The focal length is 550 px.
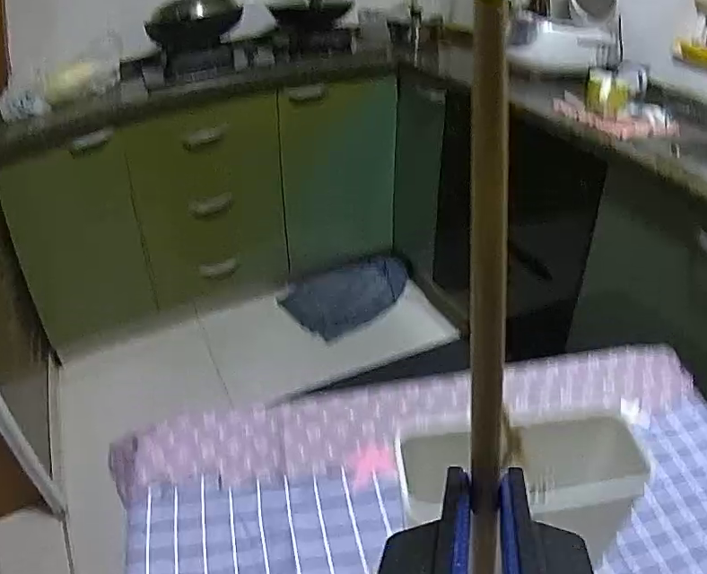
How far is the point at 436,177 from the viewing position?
164.2 centimetres

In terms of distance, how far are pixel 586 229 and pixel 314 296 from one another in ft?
3.497

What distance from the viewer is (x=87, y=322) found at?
168.6 centimetres

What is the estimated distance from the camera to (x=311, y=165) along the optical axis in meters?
1.745

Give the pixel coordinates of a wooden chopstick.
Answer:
(489, 266)

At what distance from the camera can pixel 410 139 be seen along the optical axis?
5.645 feet

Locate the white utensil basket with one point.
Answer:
[581,482]

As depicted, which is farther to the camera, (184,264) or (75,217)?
(184,264)

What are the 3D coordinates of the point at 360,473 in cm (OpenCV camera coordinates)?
(0.2, 16.3, 46.7)

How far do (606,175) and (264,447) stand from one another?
86.5cm

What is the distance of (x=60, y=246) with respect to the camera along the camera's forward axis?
1.504 metres

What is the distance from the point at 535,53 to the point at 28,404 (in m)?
1.669

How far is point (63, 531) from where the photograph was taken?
1.189m

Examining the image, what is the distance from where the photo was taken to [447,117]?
1500mm

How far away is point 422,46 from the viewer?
5.987ft

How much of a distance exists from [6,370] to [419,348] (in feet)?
4.023

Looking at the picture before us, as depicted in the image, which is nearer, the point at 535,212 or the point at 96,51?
the point at 535,212

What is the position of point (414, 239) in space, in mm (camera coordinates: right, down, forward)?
(206, -163, 1898)

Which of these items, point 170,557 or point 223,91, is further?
point 223,91
